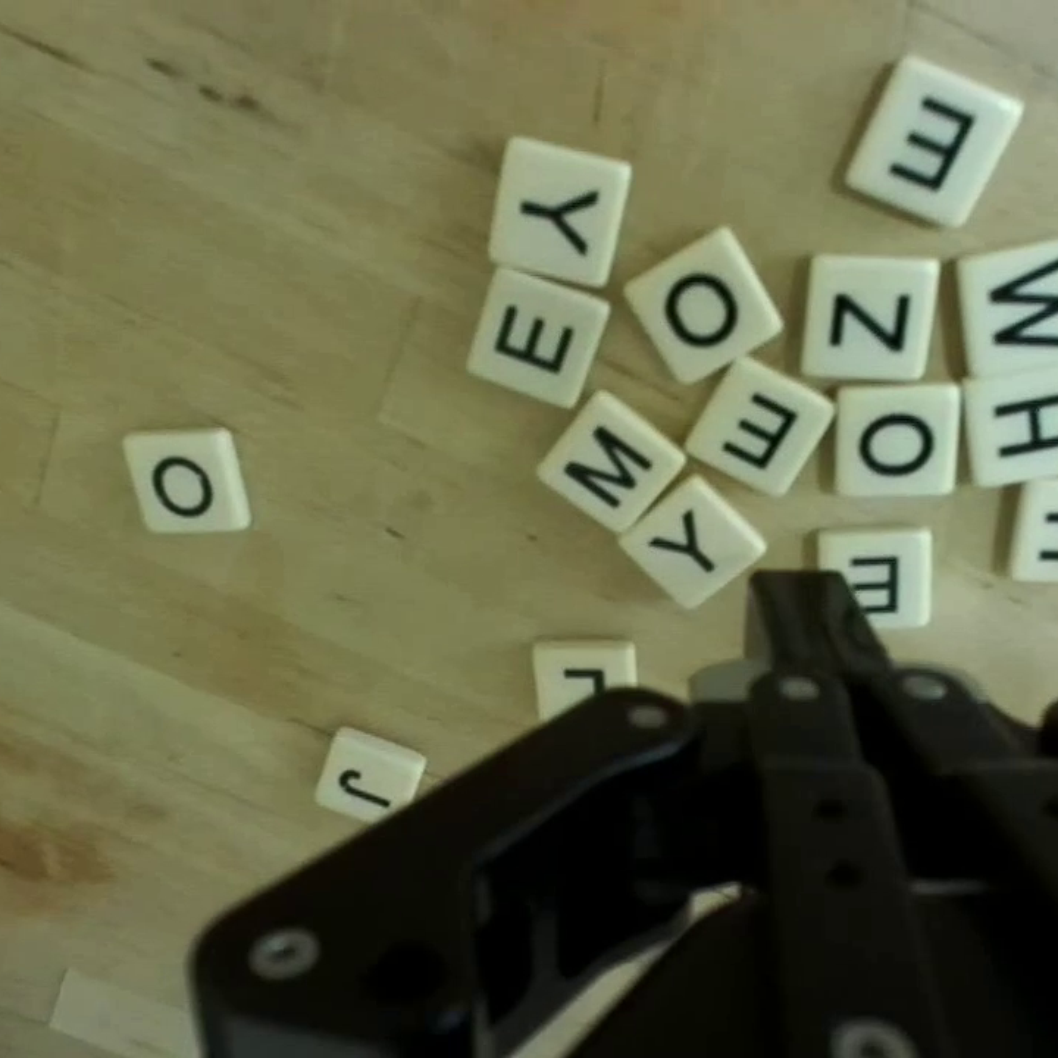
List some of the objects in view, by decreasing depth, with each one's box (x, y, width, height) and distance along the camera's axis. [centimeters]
white letter tile: [316, 727, 110, 94], 21.3 cm
white letter tile: [122, 428, 129, 105], 18.8 cm
white letter tile: [620, 476, 146, 132], 18.4 cm
white letter tile: [817, 528, 116, 101], 18.3 cm
white letter tile: [538, 391, 148, 141], 17.9 cm
white letter tile: [686, 359, 147, 138], 17.3 cm
white letter tile: [835, 384, 126, 113], 17.2 cm
white letter tile: [467, 269, 143, 140], 17.1 cm
white letter tile: [625, 228, 158, 156], 16.6 cm
white letter tile: [802, 254, 138, 128], 16.5 cm
white letter tile: [489, 137, 143, 150], 16.2 cm
white letter tile: [846, 57, 177, 171], 15.3 cm

